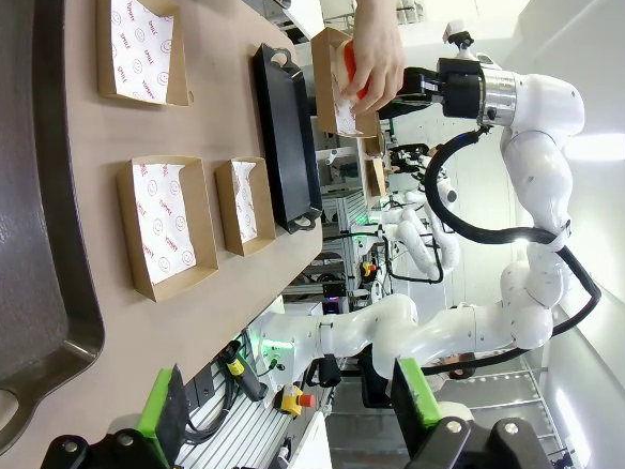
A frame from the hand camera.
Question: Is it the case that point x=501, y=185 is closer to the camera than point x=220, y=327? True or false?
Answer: false

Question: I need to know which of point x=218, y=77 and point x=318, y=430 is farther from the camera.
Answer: point x=318, y=430

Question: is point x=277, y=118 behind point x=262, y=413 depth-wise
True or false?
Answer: false

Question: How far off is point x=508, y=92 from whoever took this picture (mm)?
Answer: 487 millimeters

